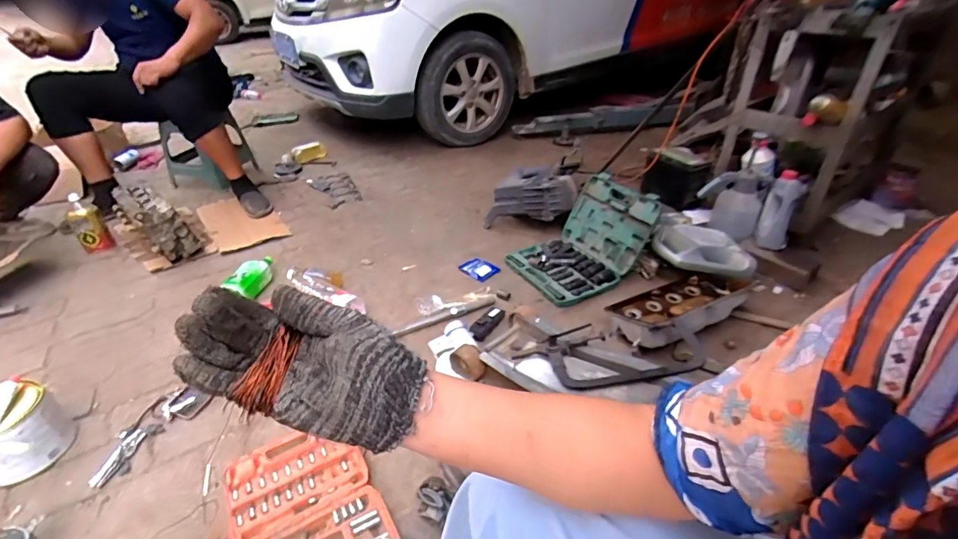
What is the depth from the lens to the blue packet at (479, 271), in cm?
152.8
